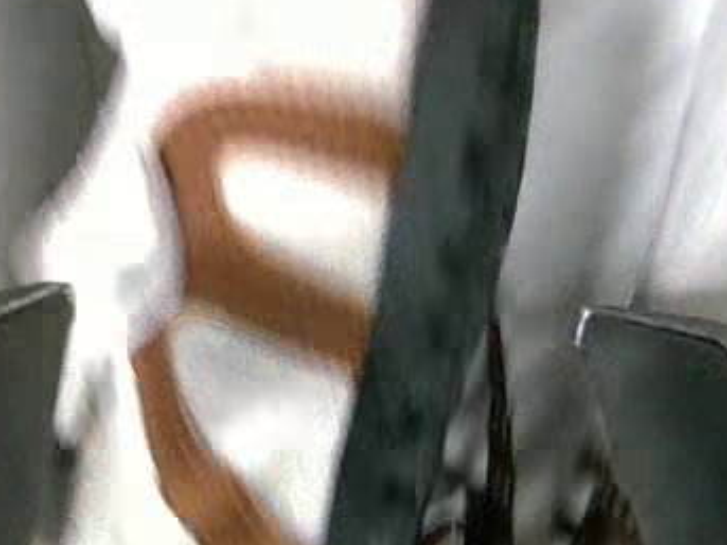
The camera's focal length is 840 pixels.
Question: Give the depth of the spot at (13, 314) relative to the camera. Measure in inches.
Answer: 3.2

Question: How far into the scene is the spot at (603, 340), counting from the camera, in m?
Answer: 0.098

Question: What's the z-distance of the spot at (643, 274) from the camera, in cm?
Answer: 12.1

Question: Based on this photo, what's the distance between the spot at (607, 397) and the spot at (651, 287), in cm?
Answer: 2.7

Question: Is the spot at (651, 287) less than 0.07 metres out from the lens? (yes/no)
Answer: no

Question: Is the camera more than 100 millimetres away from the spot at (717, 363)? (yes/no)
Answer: no

